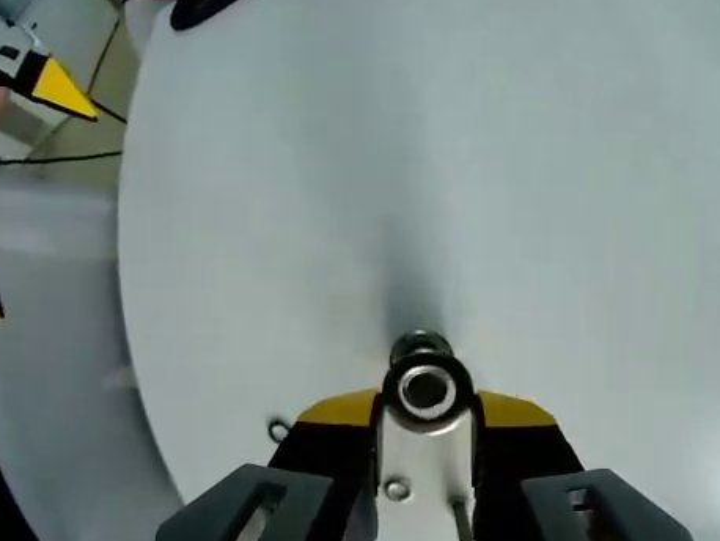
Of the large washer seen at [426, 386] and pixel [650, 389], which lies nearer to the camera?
That's the large washer seen at [426, 386].

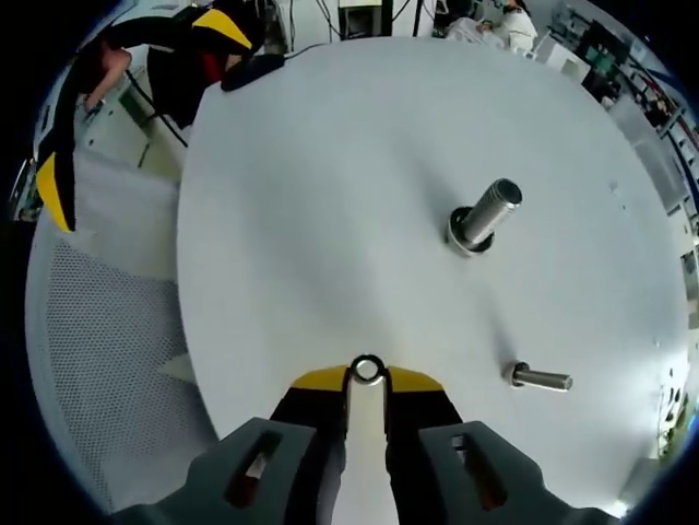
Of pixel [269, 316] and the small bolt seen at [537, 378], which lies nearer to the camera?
That's the small bolt seen at [537, 378].

